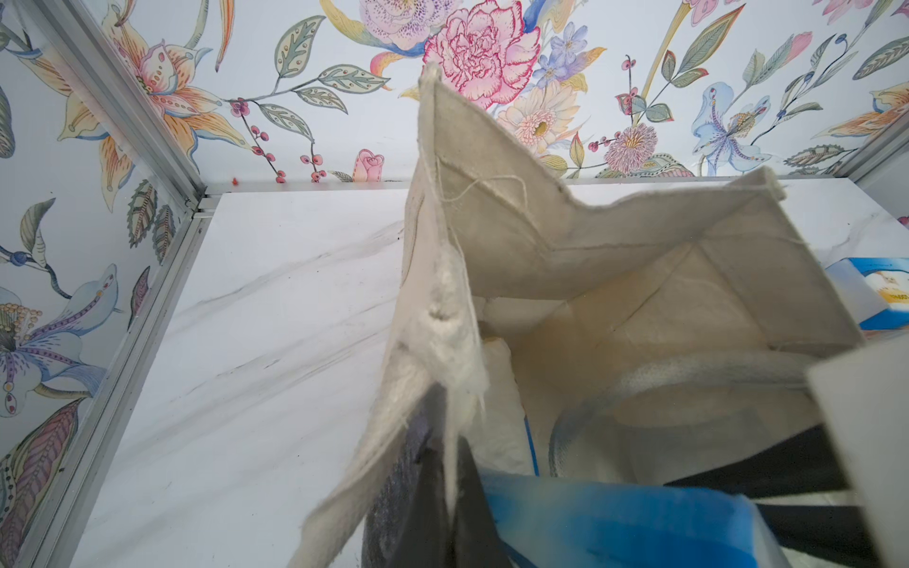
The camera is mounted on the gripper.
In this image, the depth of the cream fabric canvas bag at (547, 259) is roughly 8.2 inches.
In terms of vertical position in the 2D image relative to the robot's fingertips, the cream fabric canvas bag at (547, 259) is further up.
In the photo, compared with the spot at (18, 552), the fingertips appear higher.
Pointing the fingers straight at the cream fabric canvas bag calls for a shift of 2.5 inches right and 0.1 inches up.
